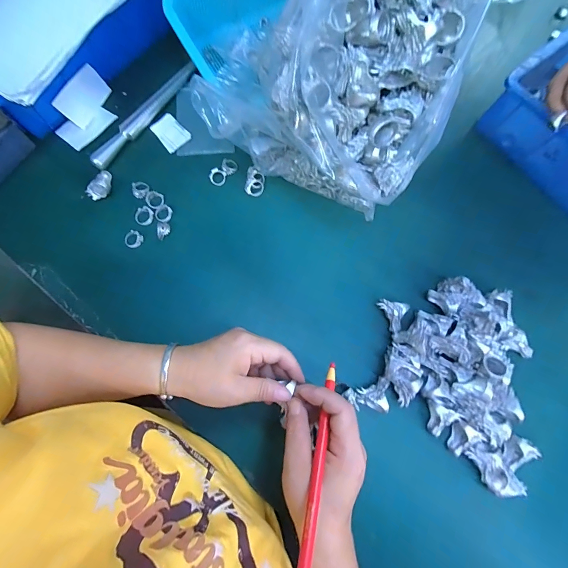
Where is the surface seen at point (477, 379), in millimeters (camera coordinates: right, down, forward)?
(208, 100, 378)

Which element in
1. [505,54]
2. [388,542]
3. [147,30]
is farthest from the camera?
[505,54]

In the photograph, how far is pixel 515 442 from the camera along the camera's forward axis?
381mm

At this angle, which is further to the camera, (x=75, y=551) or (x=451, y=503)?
(x=451, y=503)

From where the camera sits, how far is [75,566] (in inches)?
6.16

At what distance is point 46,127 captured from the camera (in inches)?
15.47

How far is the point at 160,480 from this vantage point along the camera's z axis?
9.21 inches

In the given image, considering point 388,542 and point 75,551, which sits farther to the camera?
point 388,542

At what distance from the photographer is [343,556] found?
0.273 metres

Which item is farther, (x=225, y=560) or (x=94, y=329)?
(x=94, y=329)

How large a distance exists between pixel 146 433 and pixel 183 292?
0.182 metres

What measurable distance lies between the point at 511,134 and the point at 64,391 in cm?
60.6

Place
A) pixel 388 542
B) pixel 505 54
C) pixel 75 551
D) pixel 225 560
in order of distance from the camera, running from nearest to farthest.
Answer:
pixel 75 551
pixel 225 560
pixel 388 542
pixel 505 54

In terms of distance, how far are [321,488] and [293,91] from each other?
33.7cm

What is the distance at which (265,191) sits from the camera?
16.62 inches

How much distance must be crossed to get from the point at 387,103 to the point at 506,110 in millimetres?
261

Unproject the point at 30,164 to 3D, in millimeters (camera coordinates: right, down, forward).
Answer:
(-354, -168, 399)

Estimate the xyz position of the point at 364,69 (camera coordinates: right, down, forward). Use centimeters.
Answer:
(6.4, -17.7, 25.3)

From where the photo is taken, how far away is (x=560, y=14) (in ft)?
1.752

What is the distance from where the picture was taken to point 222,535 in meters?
0.236

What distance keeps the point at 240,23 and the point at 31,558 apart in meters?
0.574

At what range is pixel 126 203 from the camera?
0.397 m

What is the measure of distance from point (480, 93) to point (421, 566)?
610mm
